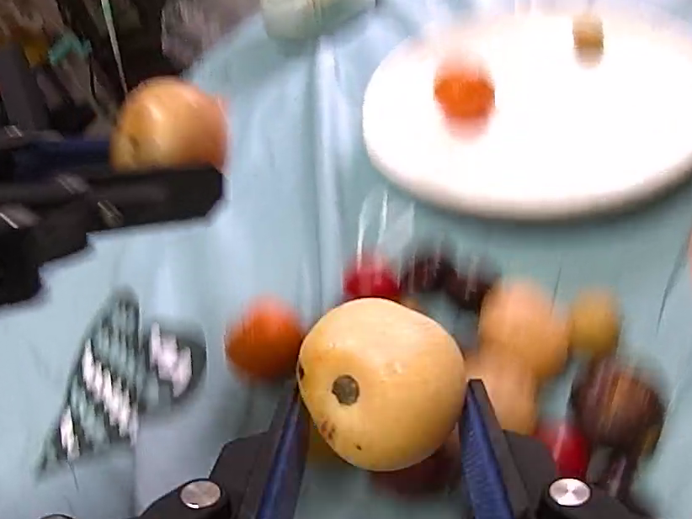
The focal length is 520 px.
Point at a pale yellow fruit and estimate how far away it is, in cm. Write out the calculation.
Pixel: (382, 378)
Edge pixels: (319, 320), (442, 443)
Size in pixels = sqrt((442 - 319)**2 + (443 - 320)**2) = 174 px
Actual size ~ 3.6 cm
Depth = focal length * actual size / size in pixels = 520 * 3.6 / 174 = 10.8 cm
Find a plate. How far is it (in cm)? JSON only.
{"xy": [578, 139], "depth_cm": 31.8}
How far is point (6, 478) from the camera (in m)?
0.286
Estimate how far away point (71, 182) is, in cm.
11.0
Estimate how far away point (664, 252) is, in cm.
24.8
